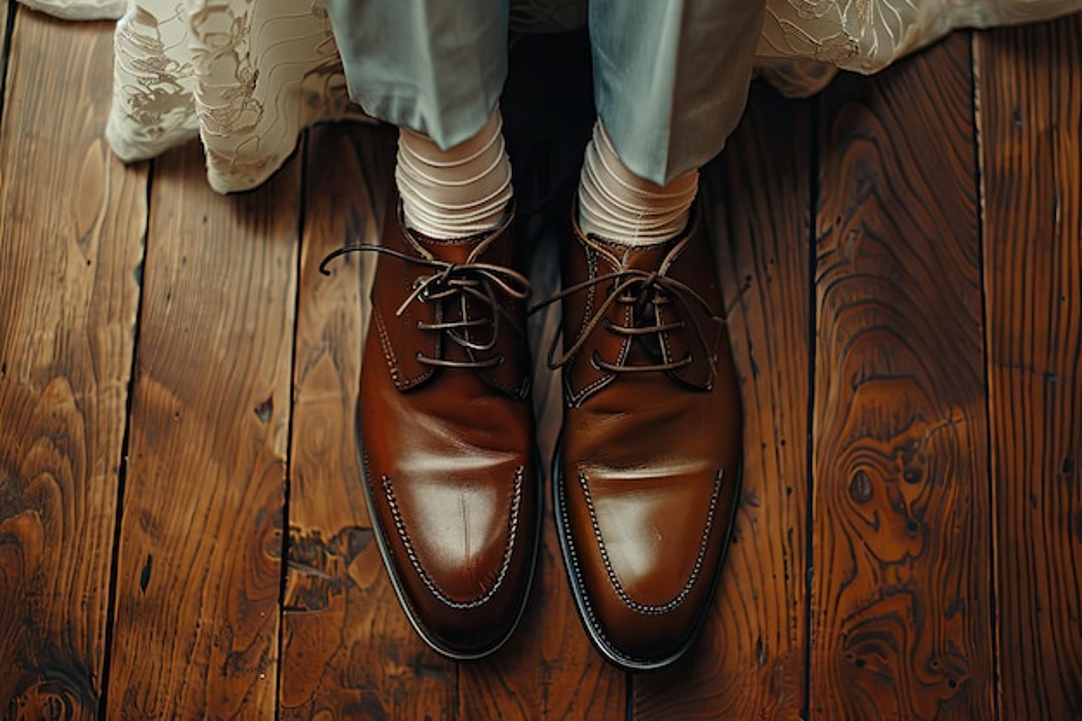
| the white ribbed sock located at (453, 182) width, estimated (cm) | 6.6 |
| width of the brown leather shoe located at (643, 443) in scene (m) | 0.106 |
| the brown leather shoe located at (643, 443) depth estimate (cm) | 109.6 |
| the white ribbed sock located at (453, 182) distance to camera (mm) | 1038 |
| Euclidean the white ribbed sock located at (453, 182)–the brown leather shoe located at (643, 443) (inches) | 7.8 |
